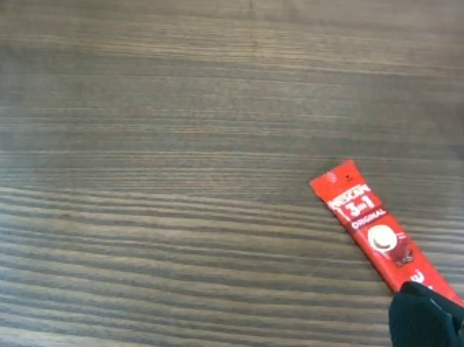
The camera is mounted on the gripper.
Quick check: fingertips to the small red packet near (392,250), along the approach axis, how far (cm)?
14.0
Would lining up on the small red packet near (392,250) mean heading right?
yep
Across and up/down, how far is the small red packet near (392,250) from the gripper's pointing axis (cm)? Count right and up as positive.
[13.2, -9.8]
